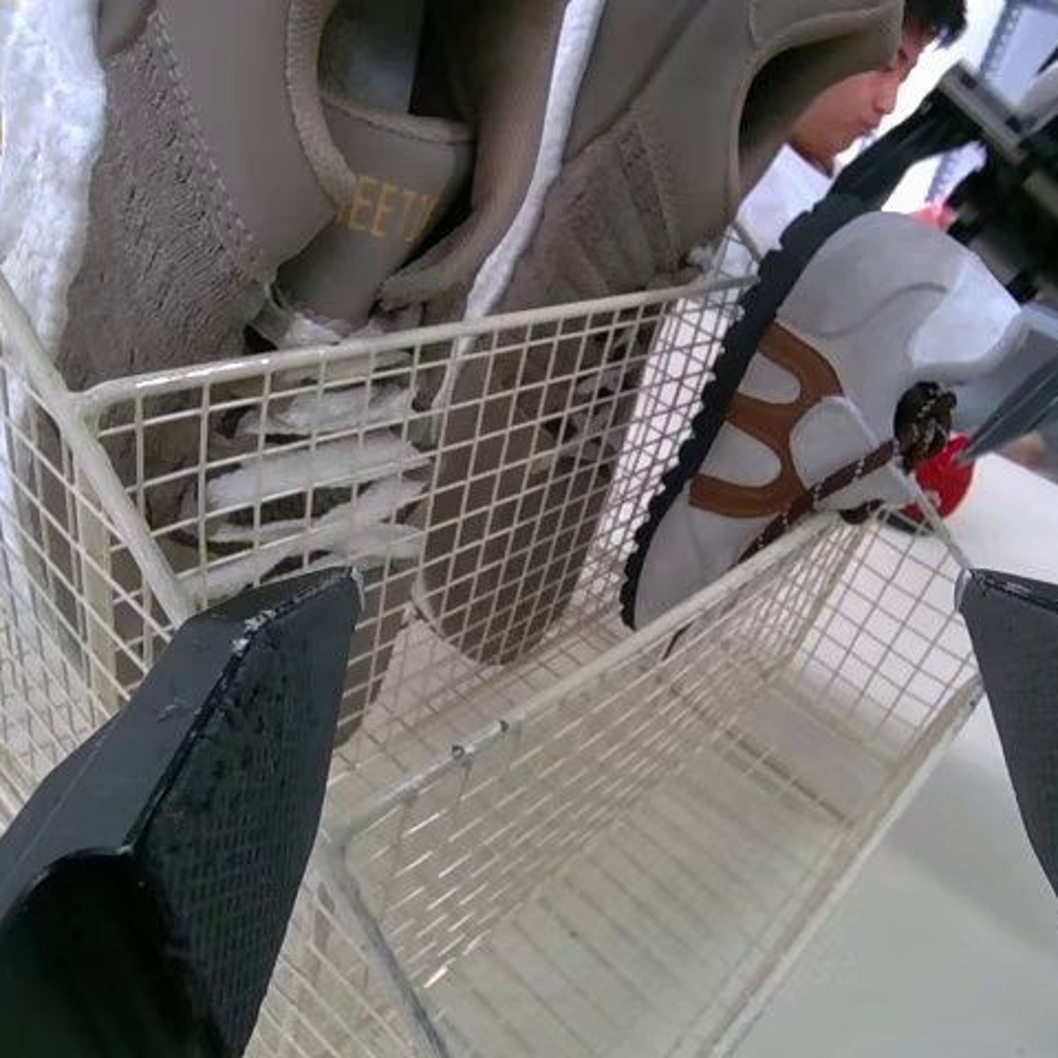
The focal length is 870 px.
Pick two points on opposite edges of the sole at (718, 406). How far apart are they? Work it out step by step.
True size ≈ 13.7 cm
Endpoints: (627, 568), (837, 196)
Apparent size = √((837 − 627)² + (568 − 196)²) = 427 px
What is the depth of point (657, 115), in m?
0.233
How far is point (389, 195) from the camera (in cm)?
17.3
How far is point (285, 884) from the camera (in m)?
0.077
